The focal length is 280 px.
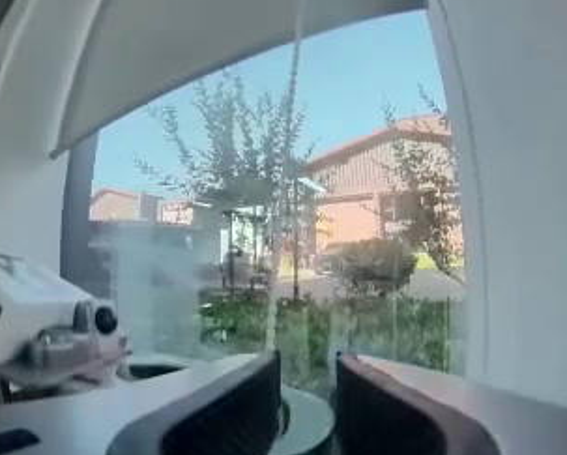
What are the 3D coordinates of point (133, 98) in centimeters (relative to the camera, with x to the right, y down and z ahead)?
(-24.5, -20.4, 40.7)

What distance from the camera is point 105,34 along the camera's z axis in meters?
0.50

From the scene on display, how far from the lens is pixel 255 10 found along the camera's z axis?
12.28 inches

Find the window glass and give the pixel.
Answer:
(315, 234)

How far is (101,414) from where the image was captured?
57 mm

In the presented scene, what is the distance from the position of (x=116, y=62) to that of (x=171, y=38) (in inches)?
6.08

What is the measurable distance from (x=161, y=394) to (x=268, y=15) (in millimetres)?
387

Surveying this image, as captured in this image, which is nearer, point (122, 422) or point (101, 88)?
point (122, 422)

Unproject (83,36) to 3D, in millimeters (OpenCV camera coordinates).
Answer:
(-532, -481, 571)

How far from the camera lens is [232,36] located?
32.5 centimetres

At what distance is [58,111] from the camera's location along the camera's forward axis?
54.8 cm

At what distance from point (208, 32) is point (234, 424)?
1.431 ft

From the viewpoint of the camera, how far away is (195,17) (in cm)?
36.0

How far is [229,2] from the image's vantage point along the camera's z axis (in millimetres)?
333

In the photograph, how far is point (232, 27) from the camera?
0.33 metres

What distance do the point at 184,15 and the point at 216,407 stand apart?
507 mm

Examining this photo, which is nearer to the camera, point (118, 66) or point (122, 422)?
point (122, 422)
